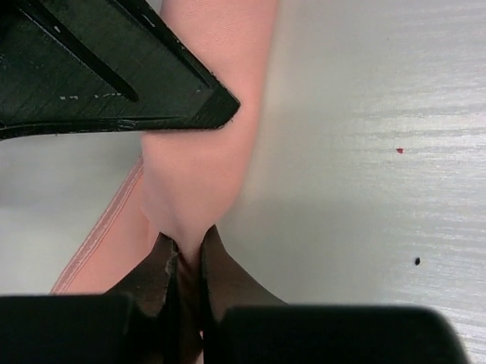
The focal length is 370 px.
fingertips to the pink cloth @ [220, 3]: 3.5 inches
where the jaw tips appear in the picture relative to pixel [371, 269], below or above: above
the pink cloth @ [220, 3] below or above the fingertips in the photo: above
